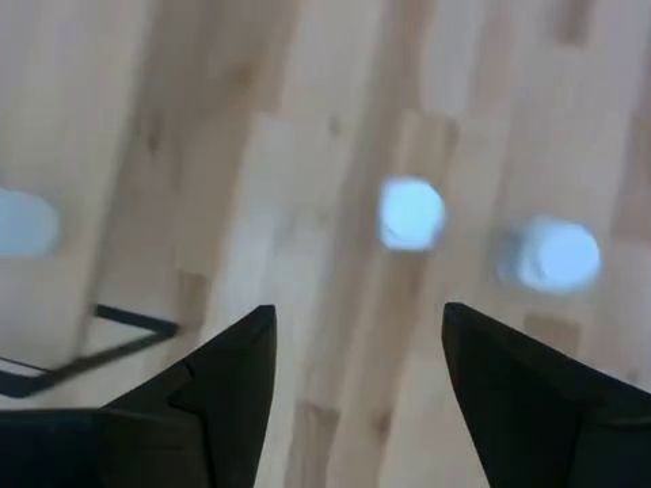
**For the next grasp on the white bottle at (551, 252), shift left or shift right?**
Right

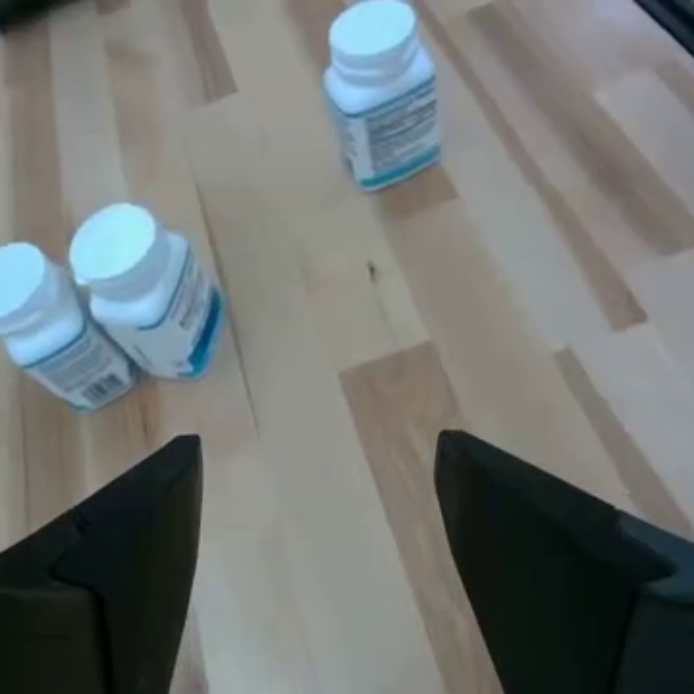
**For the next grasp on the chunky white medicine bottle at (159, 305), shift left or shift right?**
Left

